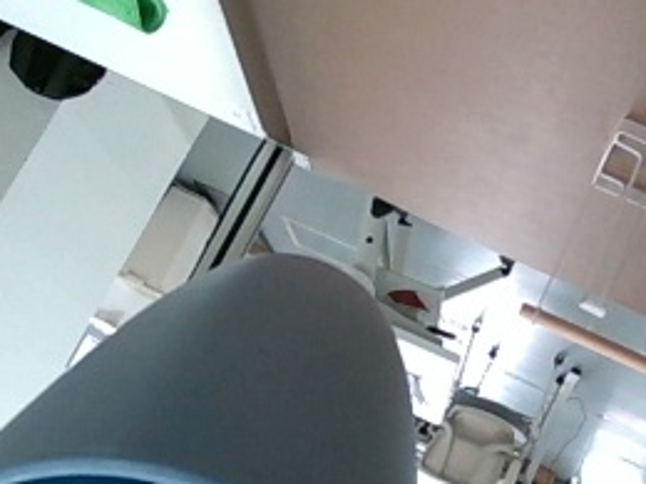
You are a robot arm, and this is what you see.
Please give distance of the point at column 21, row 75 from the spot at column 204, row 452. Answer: About 2530 mm.
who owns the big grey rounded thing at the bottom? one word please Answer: unknown
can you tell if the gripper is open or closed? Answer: no, i can't tell from this view whether the gripper is open or closed.
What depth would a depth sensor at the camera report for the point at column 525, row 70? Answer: About 795 mm.
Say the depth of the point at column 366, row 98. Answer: About 1022 mm.
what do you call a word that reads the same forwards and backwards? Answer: a palindrome
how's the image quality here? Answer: it's fairly soft and low-res, with some overexposed bright spots.
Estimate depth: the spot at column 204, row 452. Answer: About 133 mm.
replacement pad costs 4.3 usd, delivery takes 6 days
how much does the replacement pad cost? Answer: the replacement pad costs 4.3 usd.
